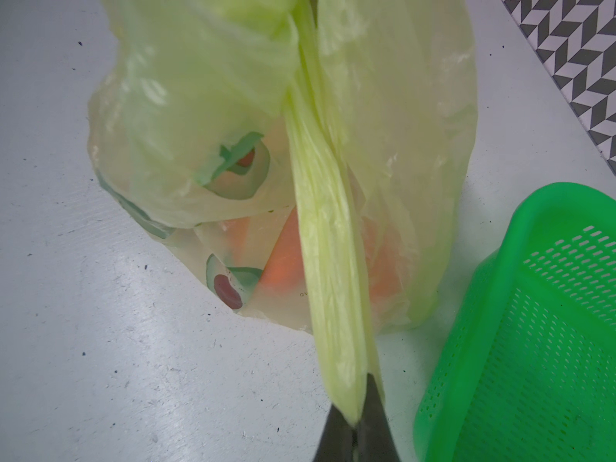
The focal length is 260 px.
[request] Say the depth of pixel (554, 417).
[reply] 0.211 m
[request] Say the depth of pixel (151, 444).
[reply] 0.195 m
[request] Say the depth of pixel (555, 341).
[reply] 0.234 m
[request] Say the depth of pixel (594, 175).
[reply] 0.322 m
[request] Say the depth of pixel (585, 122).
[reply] 0.335 m
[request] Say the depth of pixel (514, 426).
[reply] 0.206 m
